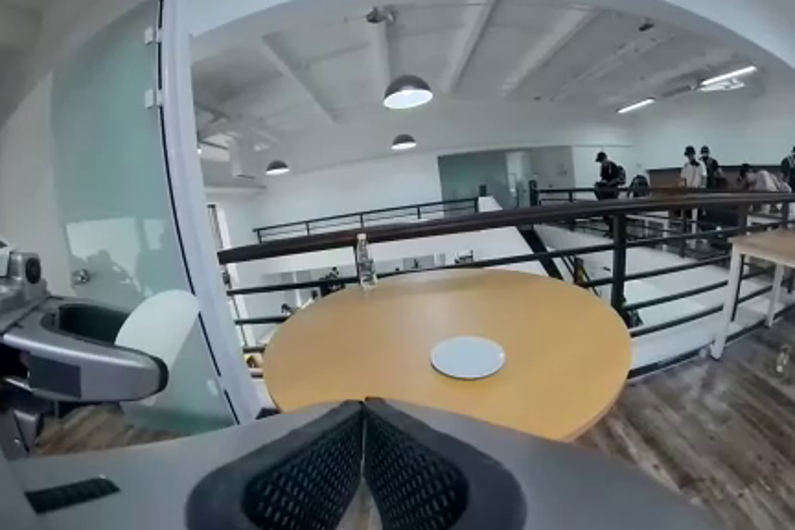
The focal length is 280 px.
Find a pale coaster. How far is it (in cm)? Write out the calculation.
Position in the image: (466, 357)
Edges: (431, 358), (505, 358)
Size in pixels = 505 - 431 = 74 px
Physical size: about 15.2 cm
Distance = focal length * physical size / size in pixels = 280 * 15.2 / 74 = 57.5 cm
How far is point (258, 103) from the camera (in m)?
4.71
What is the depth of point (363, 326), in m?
0.79
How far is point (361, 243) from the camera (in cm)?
112.6
